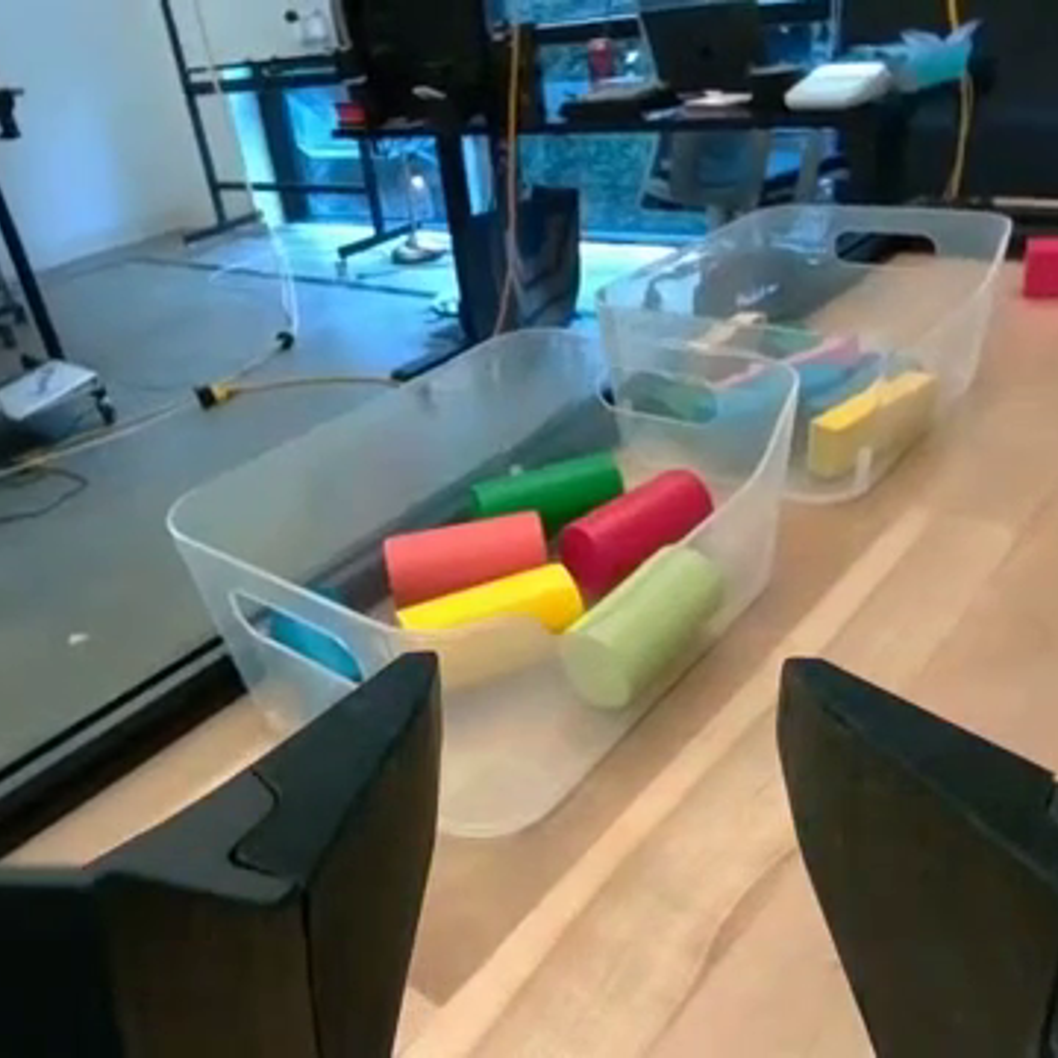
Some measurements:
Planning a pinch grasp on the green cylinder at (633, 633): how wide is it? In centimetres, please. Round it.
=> Measured across, the green cylinder at (633, 633) comes to 3 cm.
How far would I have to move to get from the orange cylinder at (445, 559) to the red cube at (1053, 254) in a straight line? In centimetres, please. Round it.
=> From the orange cylinder at (445, 559) to the red cube at (1053, 254) it is 47 cm.
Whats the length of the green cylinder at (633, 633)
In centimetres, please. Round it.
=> The longest visible dimension of the green cylinder at (633, 633) is 6 cm.
